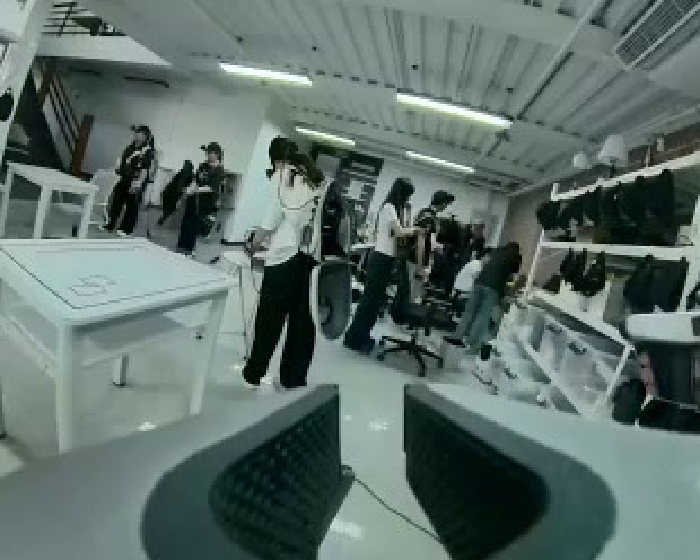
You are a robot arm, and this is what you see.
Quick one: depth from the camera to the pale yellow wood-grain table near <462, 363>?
Pale yellow wood-grain table not found
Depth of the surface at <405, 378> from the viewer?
2.79 m
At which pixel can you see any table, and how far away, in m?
<102, 294>, 0.86 m
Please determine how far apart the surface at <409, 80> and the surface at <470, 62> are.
0.91 m
